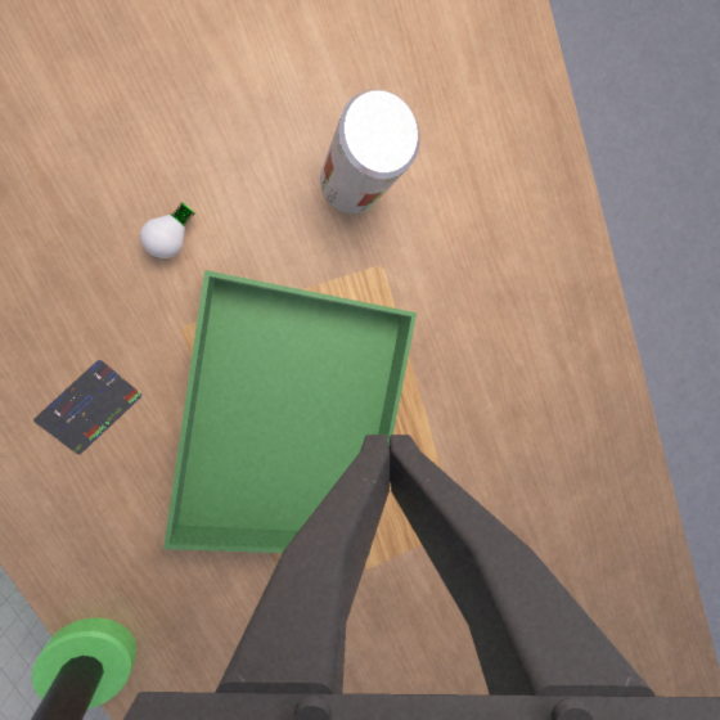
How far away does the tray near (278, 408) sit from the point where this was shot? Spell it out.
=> forty-two centimetres
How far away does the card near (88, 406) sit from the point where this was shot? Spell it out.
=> thirty-eight centimetres
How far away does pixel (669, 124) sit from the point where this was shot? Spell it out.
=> one hundred twenty-four centimetres
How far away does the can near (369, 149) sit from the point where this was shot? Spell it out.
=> thirty centimetres
